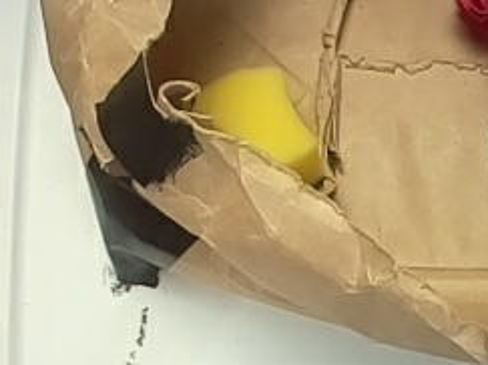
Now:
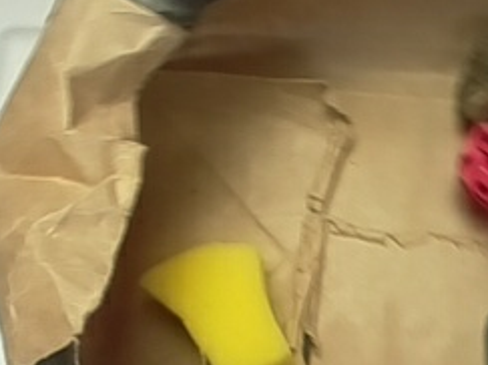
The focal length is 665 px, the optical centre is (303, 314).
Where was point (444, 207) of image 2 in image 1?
[445, 37]
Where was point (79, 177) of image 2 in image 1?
out of view
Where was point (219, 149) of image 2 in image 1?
[240, 4]
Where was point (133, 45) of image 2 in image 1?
out of view
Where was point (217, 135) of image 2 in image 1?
out of view
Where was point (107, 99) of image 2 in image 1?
out of view
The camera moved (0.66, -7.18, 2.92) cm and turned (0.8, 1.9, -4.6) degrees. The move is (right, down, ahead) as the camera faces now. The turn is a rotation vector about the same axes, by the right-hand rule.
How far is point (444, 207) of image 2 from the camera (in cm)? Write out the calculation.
In image 1: (445, 37)
Lens distortion: too large to triangulate
Depth: about 26.7 cm
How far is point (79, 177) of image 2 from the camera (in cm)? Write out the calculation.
In image 1: out of view, so can't triangulate
Depth: about 16.6 cm
